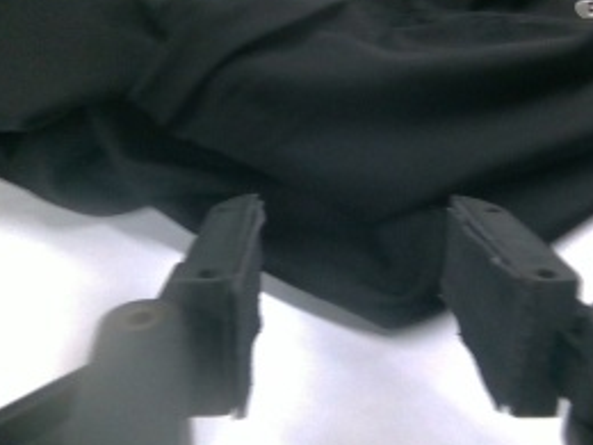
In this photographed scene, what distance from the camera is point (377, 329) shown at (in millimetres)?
144

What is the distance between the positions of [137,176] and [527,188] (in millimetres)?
126

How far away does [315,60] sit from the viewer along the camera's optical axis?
143mm

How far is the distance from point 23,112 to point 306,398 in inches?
4.62

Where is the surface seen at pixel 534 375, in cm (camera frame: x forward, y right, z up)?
(7.1, 3.4, -2.2)

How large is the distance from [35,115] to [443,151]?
12.5cm

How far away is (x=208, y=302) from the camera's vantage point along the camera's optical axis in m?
0.071

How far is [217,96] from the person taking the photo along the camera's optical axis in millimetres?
143

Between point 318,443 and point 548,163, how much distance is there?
11.9cm

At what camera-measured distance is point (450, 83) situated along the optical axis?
15.8 cm

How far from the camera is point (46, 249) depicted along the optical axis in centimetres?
16.3

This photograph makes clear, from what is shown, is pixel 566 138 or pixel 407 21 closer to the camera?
pixel 566 138

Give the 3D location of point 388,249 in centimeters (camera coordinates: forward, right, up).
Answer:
(13.9, 2.6, -0.8)

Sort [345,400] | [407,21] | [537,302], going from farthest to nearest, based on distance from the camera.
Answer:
[407,21], [345,400], [537,302]

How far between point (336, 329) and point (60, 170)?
9.9 centimetres

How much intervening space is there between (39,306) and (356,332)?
0.311ft

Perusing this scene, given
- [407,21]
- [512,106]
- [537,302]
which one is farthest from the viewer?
[407,21]

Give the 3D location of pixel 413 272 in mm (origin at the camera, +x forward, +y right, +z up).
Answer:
(134, 32, -14)

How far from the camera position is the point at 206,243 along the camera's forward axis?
0.270 feet

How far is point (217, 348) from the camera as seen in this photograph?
7.2 cm

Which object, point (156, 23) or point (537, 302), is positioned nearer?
point (537, 302)

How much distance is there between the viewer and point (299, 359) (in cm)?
14.1
